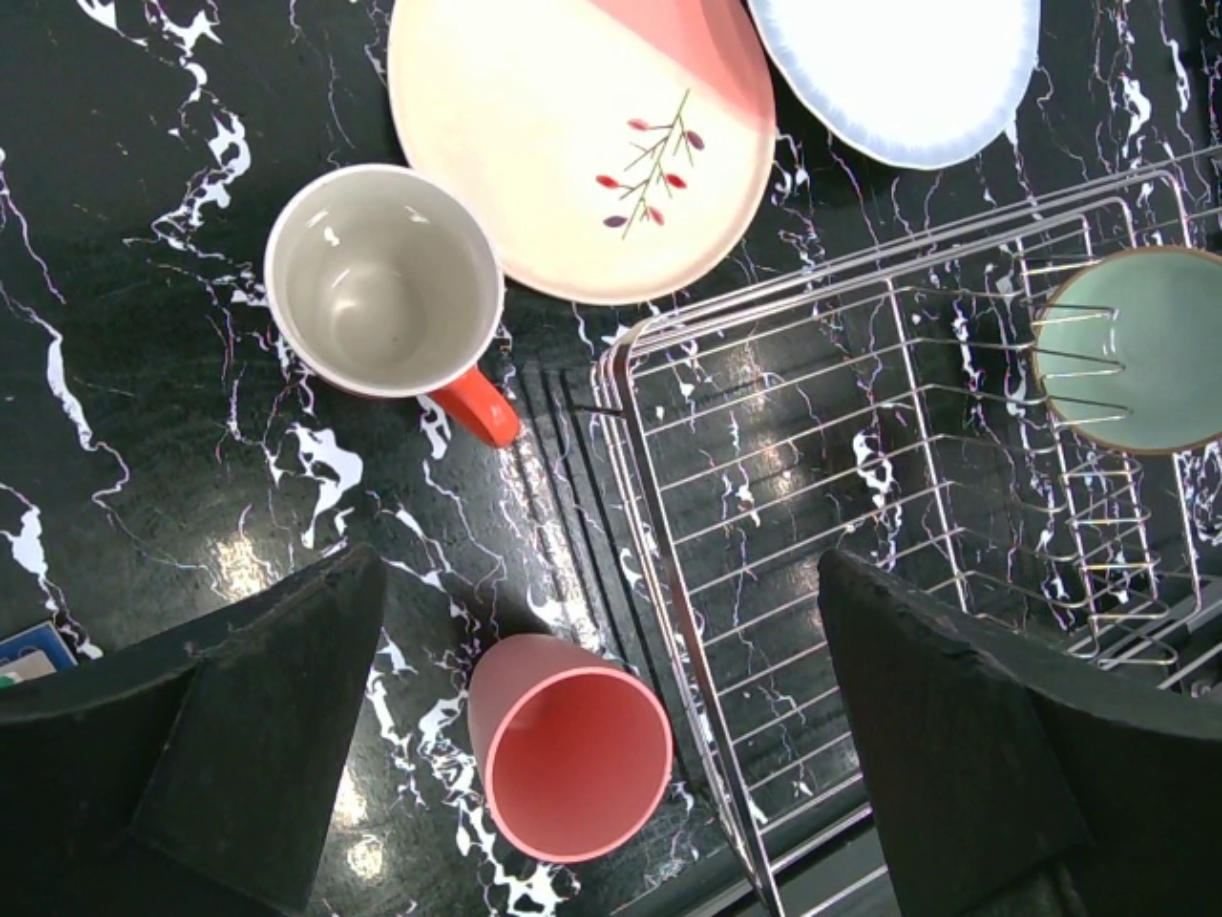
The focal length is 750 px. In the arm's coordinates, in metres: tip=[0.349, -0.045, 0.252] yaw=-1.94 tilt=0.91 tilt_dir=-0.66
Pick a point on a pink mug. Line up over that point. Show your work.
Pink mug: pixel (569, 736)
Spot straight below the gripper: (441, 499)
Offset right in the image ~ 0.058 m
Offset up in the image ~ -0.115 m
Image right, in the arm's axes = (cos(yaw), sin(yaw)) = (cos(-1.94), sin(-1.94)) = (-0.361, -0.933)
Image up, in the arm's axes = (-sin(yaw), cos(yaw)) = (0.933, -0.361)
Move = offset right * image right + offset up * image up = 0.058 * (-0.361, -0.933) + (-0.115) * (0.933, -0.361) = (-0.128, -0.013) m
New position = tip + move = (0.349, -0.045) + (-0.128, -0.013) = (0.221, -0.058) m
Length of the move = sqrt((-0.128)**2 + (-0.013)**2) = 0.129 m
Lined up before the move (within 0.02 m)? 0.129 >= 0.02, so no
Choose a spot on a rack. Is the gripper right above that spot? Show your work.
Rack: pixel (854, 402)
Spot straight below the gripper: (441, 499)
Offset right in the image ~ 0.250 m
Offset up in the image ~ 0.059 m
Image right, in the arm's axes = (cos(yaw), sin(yaw)) = (cos(-1.94), sin(-1.94)) = (-0.361, -0.933)
Image up, in the arm's axes = (-sin(yaw), cos(yaw)) = (0.933, -0.361)
Move = offset right * image right + offset up * image up = 0.250 * (-0.361, -0.933) + 0.059 * (0.933, -0.361) = (-0.035, -0.255) m
New position = tip + move = (0.349, -0.045) + (-0.035, -0.255) = (0.314, -0.300) m
Length of the move = sqrt((-0.035)**2 + (-0.255)**2) = 0.257 m
Lined up (within 0.02 m)? 0.257 >= 0.02, so no
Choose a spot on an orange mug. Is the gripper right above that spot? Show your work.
Orange mug: pixel (384, 277)
Spot straight below the gripper: (441, 499)
Offset right in the image ~ -0.030 m
Offset up in the image ~ 0.105 m
Image right, in the arm's axes = (cos(yaw), sin(yaw)) = (cos(-1.94), sin(-1.94)) = (-0.361, -0.933)
Image up, in the arm's axes = (-sin(yaw), cos(yaw)) = (0.933, -0.361)
Move = offset right * image right + offset up * image up = -0.030 * (-0.361, -0.933) + 0.105 * (0.933, -0.361) = (0.109, -0.010) m
New position = tip + move = (0.349, -0.045) + (0.109, -0.010) = (0.458, -0.055) m
Length of the move = sqrt(0.109**2 + (-0.010)**2) = 0.109 m
Lined up (within 0.02 m)? 0.109 >= 0.02, so no
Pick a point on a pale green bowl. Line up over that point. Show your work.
Pale green bowl: pixel (1159, 396)
Spot straight below the gripper: (441, 499)
Offset right in the image ~ 0.409 m
Offset up in the image ~ 0.064 m
Image right, in the arm's axes = (cos(yaw), sin(yaw)) = (cos(-1.94), sin(-1.94)) = (-0.361, -0.933)
Image up, in the arm's axes = (-sin(yaw), cos(yaw)) = (0.933, -0.361)
Move = offset right * image right + offset up * image up = 0.409 * (-0.361, -0.933) + 0.064 * (0.933, -0.361) = (-0.088, -0.405) m
New position = tip + move = (0.349, -0.045) + (-0.088, -0.405) = (0.261, -0.450) m
Length of the move = sqrt((-0.088)**2 + (-0.405)**2) = 0.414 m
Lined up before the move (within 0.02 m)? 0.414 >= 0.02, so no
